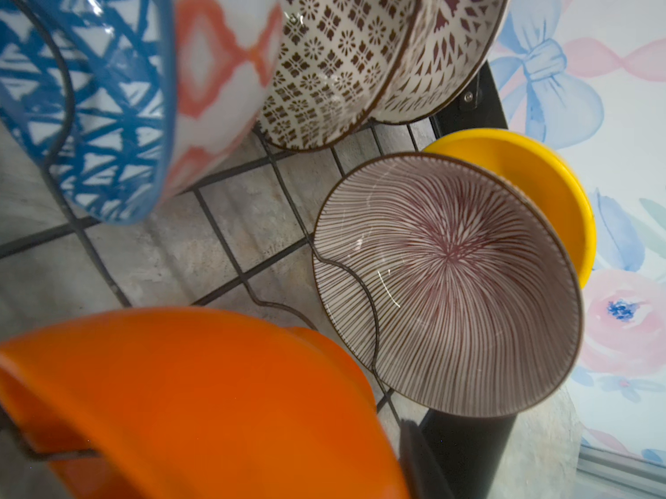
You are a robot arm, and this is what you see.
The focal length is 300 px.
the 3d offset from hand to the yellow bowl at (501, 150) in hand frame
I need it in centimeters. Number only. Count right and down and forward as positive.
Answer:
(+6.5, -7.0, +8.9)
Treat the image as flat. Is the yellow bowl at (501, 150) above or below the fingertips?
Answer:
above
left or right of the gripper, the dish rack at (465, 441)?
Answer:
right
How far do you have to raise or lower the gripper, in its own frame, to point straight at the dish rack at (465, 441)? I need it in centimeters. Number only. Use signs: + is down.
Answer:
+5.5
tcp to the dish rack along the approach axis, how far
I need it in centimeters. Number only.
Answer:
3.6
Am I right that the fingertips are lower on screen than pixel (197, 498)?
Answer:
no
